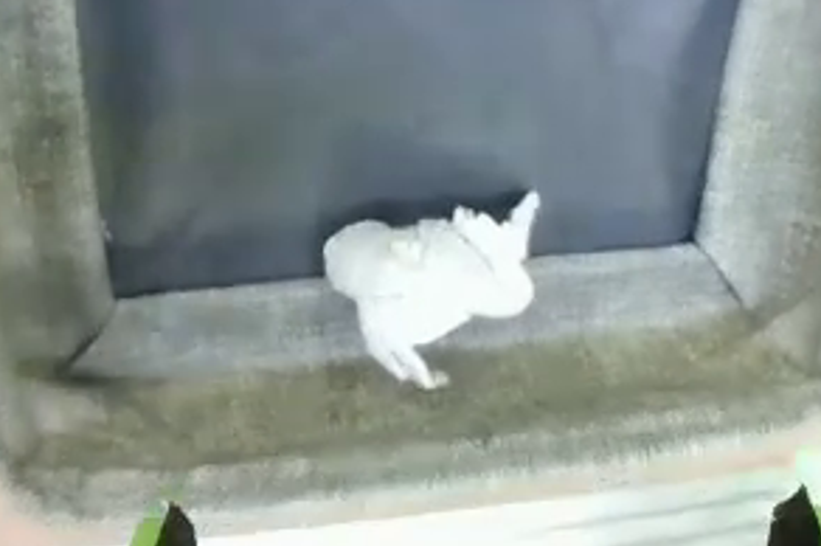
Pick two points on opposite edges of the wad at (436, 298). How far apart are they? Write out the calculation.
Actual size ~ 5.6 cm
Endpoints: (354, 312), (531, 282)
Size in the image = sqrt((531 - 354)**2 + (312 - 282)**2) = 180 px
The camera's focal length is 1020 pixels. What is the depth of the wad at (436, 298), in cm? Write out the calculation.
Depth = focal length * actual size / size in the image = 1020 * 5.6 / 180 = 31.7 cm
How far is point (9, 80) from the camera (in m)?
0.269
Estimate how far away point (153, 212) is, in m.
0.309
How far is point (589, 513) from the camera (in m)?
0.647
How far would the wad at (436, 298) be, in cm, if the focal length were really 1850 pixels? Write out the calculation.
Depth = focal length * actual size / size in the image = 1850 * 5.6 / 180 = 57.6 cm
